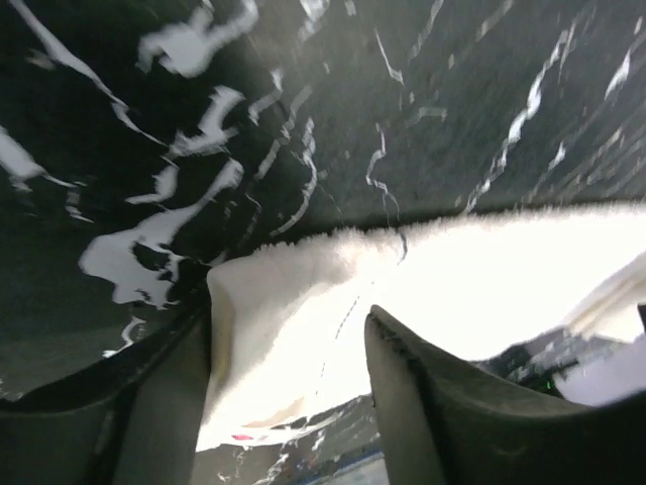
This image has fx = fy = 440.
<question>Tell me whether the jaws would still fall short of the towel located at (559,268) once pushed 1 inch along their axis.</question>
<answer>yes</answer>
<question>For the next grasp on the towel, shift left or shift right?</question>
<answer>right</answer>
